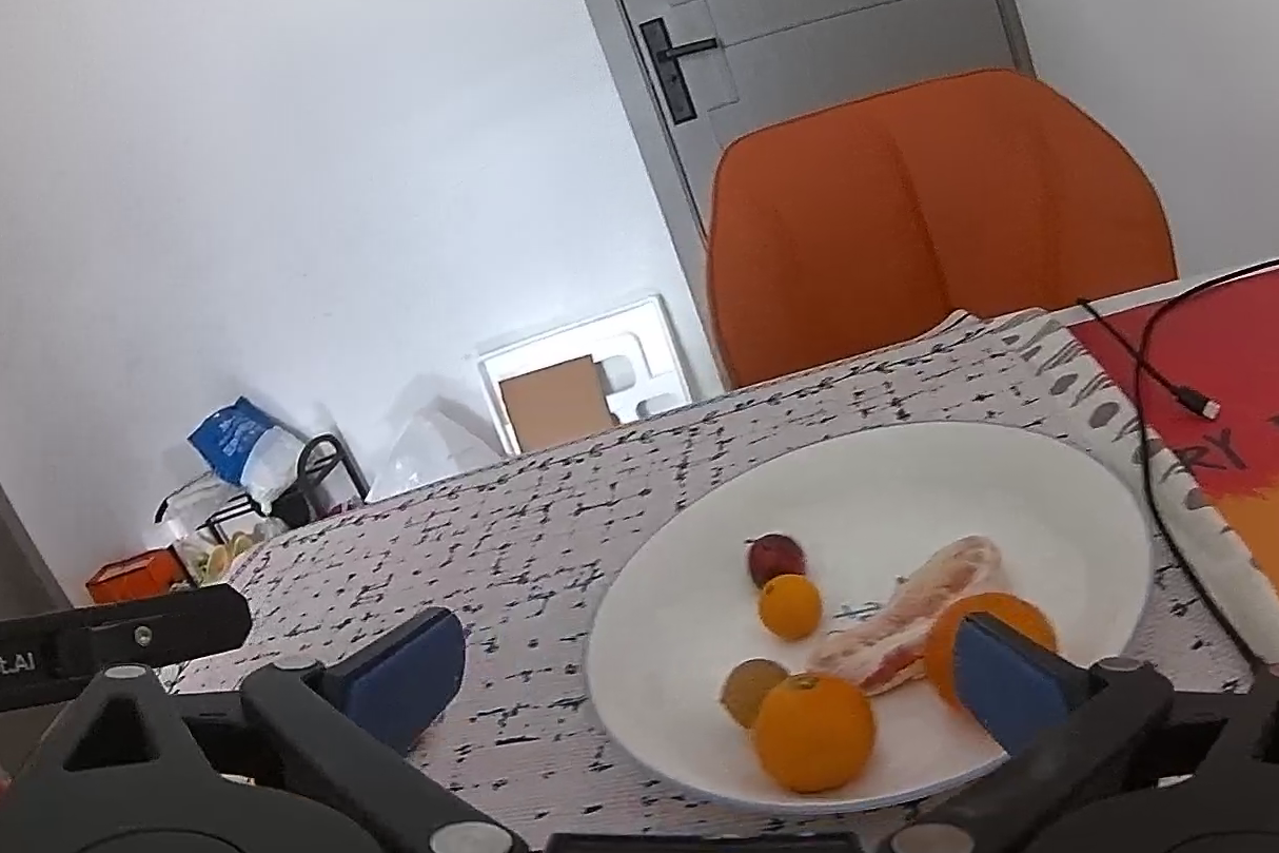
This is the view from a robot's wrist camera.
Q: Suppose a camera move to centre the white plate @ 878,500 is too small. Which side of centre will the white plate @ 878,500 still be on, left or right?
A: right
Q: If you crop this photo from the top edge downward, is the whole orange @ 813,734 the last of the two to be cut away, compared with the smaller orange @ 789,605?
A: yes
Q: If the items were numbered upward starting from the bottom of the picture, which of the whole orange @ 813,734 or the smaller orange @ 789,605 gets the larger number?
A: the smaller orange
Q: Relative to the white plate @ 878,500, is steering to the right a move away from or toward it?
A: toward
